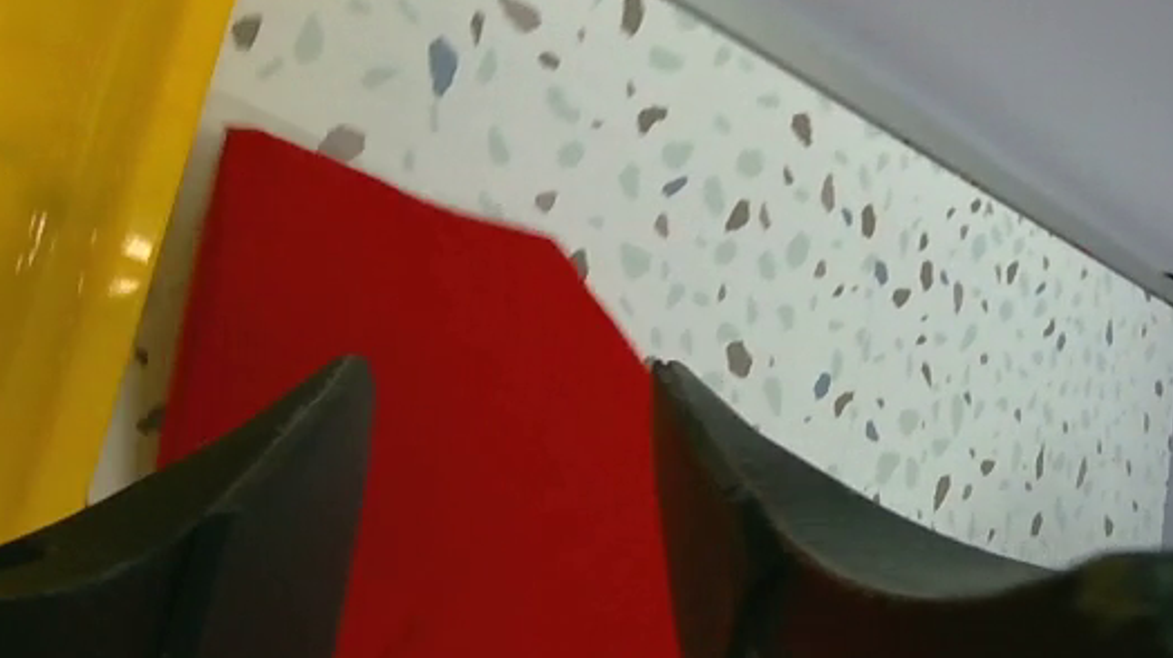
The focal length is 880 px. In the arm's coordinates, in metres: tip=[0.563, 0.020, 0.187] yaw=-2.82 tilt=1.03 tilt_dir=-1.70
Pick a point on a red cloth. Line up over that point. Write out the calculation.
Red cloth: pixel (504, 634)
Where the gripper would land: (223, 321)
Gap right in the image: about 0.112 m
Gap up in the image: about -0.129 m
Image right, in the arm's axes = (cos(yaw), sin(yaw)) = (cos(-2.82), sin(-2.82)) = (-0.949, -0.316)
Image up, in the arm's axes = (-sin(yaw), cos(yaw)) = (0.316, -0.949)
Move = gap right * image right + gap up * image up = 0.112 * (-0.949, -0.316) + (-0.129) * (0.316, -0.949) = (-0.147, 0.087) m
New position = tip + move = (0.563, 0.020) + (-0.147, 0.087) = (0.416, 0.107) m
Distance to move = sqrt((-0.147)^2 + 0.087^2) = 0.171 m
Lined up to begin with (within 0.02 m)? 0.171 >= 0.02, so no
